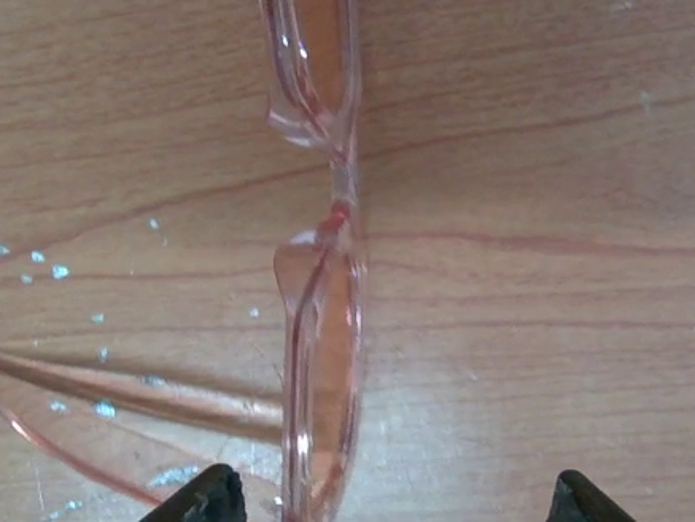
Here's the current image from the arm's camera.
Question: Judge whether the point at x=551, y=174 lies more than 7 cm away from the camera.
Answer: Yes

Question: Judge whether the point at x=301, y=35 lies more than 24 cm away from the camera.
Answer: No

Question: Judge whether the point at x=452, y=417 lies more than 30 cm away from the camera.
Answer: No

